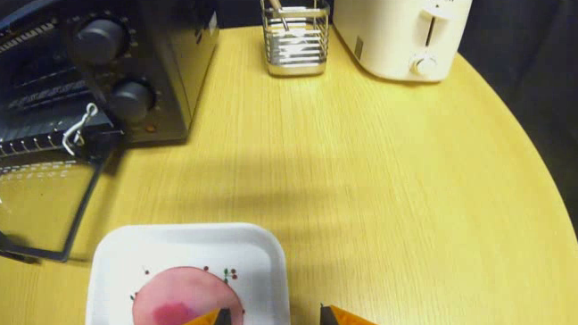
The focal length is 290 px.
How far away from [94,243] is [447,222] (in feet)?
1.070

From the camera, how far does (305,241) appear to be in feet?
0.721

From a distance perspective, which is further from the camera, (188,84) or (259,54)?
(259,54)

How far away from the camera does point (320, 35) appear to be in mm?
318

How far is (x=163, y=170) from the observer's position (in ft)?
0.856

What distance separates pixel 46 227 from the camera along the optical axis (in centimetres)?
21.5

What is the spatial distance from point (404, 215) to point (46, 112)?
457mm

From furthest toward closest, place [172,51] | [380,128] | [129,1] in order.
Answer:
[380,128], [172,51], [129,1]

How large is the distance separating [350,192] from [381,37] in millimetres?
210

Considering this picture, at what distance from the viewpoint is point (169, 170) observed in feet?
0.856

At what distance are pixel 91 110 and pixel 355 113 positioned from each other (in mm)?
275

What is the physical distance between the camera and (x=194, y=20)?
0.871 ft

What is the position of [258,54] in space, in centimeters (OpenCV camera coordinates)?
(-4.1, -17.4, 37.7)

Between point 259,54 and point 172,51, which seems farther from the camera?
point 259,54

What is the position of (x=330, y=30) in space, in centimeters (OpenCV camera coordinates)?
(7.1, -25.4, 43.1)

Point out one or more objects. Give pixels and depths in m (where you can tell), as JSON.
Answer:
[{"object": "round yellow wooden table", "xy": [392, 215], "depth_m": 0.233}, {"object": "white toaster", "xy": [400, 19], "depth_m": 0.261}, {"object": "black toaster oven", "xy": [88, 68], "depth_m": 0.177}, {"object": "white square plate", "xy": [115, 294], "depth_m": 0.181}, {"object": "wire cup", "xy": [295, 32]}]

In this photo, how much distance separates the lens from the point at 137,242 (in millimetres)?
210

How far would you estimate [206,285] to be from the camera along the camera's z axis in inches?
7.44
